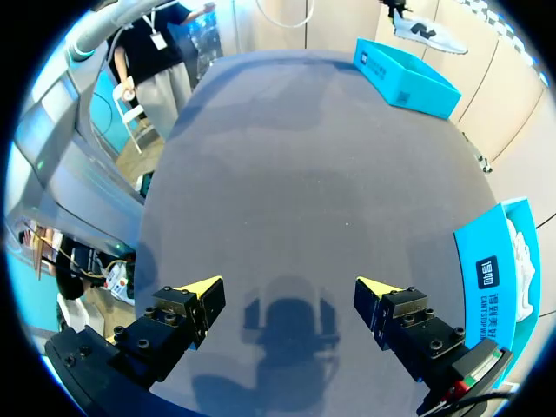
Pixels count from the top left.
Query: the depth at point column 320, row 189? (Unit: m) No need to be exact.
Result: 0.31 m
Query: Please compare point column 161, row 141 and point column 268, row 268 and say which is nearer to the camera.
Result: point column 268, row 268
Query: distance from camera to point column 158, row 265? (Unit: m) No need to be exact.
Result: 0.25 m
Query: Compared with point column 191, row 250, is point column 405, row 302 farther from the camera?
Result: nope
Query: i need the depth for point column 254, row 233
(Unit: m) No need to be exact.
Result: 0.28 m
